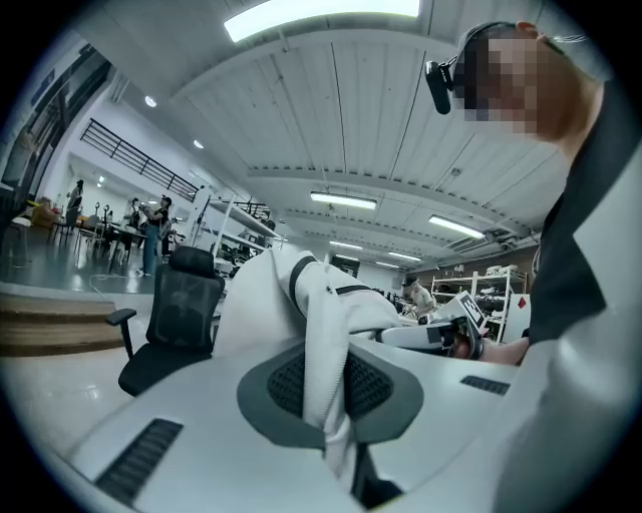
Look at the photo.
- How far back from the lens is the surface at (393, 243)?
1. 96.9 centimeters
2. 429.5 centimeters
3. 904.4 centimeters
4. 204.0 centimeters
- 2. 429.5 centimeters
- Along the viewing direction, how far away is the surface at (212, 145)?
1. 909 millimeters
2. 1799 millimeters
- 2. 1799 millimeters
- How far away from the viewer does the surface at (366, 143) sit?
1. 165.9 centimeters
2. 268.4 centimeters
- 1. 165.9 centimeters
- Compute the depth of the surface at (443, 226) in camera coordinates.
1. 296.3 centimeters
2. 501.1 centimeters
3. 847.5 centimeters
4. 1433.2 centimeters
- 1. 296.3 centimeters
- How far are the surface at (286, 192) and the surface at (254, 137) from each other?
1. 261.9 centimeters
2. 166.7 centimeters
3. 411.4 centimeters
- 2. 166.7 centimeters
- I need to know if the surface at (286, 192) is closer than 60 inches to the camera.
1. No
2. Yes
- 1. No
